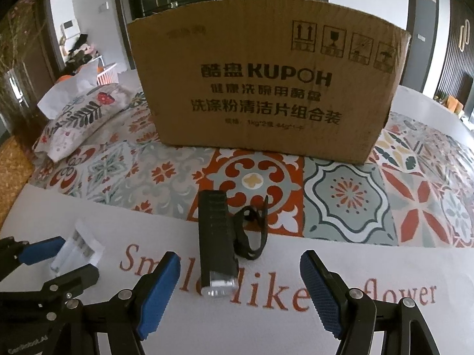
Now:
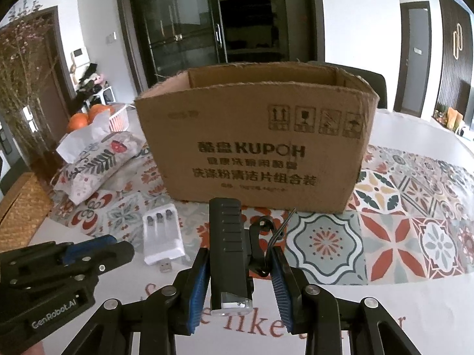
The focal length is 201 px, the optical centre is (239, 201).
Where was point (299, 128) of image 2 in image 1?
[327, 51]
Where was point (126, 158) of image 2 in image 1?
[113, 111]
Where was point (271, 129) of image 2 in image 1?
[294, 49]
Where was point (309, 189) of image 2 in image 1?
[330, 130]
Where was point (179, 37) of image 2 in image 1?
[175, 4]
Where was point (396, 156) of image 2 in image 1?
[407, 121]
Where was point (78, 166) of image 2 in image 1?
[59, 121]
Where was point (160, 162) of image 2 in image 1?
[151, 95]
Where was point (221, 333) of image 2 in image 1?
[228, 308]
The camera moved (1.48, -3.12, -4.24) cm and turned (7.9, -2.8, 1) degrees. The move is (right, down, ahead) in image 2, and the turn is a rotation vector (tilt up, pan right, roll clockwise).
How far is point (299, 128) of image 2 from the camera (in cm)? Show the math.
Match in image 1: (327, 51)
Lens distortion: too large to triangulate
Estimated depth ≈ 15.4 cm
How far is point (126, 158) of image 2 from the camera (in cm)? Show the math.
Match in image 1: (113, 111)
Lens distortion: too large to triangulate
Estimated depth ≈ 35.7 cm
